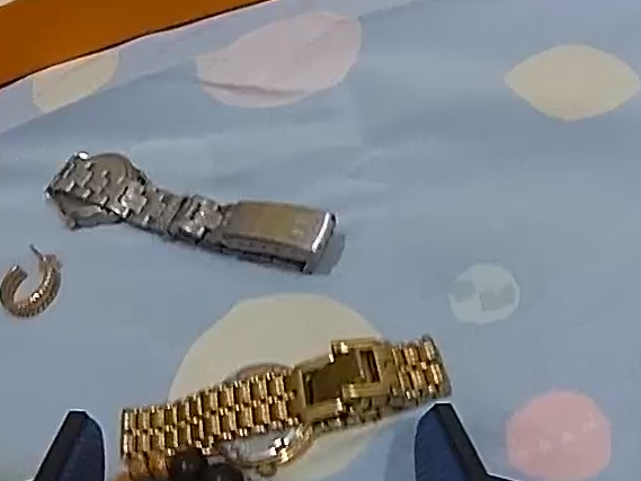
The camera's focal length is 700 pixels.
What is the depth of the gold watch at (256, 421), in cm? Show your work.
Real span: about 6.7 cm
Edges: (127, 465), (441, 359)
Span in pixels = sqrt((441 - 127)^2 + (465 - 359)^2) = 331 px
Depth = focal length * real span / span in pixels = 700 * 6.7 / 331 = 14.2 cm
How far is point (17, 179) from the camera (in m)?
0.213
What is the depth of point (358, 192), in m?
0.166
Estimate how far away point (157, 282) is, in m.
0.171
